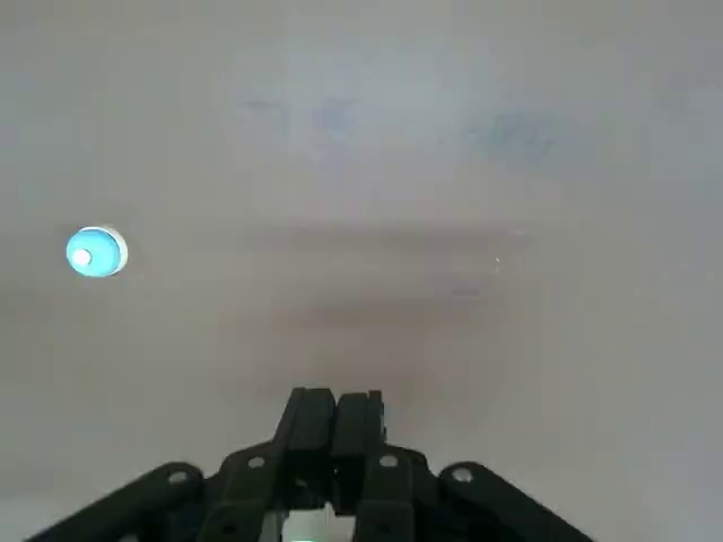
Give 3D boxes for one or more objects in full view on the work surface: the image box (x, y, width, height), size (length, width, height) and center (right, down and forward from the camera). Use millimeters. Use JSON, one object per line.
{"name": "blue and white bottle", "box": [67, 226, 61, 52], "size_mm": [57, 53, 41], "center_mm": [-316, -24, 524]}

